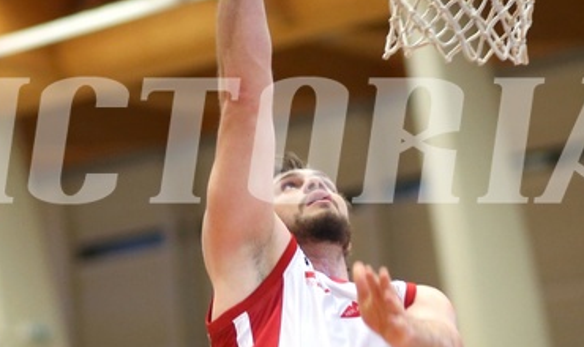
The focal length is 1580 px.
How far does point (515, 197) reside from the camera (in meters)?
13.2

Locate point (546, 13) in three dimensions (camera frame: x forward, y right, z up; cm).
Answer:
(1752, 284, 178)

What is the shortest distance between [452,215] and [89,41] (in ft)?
13.8

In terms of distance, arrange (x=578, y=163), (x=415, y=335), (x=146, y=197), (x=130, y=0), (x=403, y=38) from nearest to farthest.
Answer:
1. (x=415, y=335)
2. (x=403, y=38)
3. (x=130, y=0)
4. (x=578, y=163)
5. (x=146, y=197)

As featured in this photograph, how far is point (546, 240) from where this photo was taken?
19.1 metres

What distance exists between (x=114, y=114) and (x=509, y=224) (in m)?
8.25

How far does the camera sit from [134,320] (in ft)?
72.8

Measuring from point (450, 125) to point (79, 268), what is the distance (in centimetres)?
1039

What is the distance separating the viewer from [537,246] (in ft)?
62.7

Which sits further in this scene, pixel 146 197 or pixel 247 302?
pixel 146 197

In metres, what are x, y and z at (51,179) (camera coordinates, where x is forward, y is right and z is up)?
(21.95, -3.34, -0.08)

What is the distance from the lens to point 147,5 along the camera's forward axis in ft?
46.2

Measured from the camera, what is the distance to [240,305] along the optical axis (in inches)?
172

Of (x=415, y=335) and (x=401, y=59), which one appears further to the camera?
(x=401, y=59)

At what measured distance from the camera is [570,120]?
18894mm

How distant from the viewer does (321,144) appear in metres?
21.5

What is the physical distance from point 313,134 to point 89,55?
5.86 metres

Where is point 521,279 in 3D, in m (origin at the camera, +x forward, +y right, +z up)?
(13.56, 1.97, -0.92)

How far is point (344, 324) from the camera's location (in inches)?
172

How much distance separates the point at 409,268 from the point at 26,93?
6.19 meters

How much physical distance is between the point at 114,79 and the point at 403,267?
5.91 metres

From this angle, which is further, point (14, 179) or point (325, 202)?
point (14, 179)

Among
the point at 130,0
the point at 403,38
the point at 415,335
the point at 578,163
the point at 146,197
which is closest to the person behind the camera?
the point at 415,335
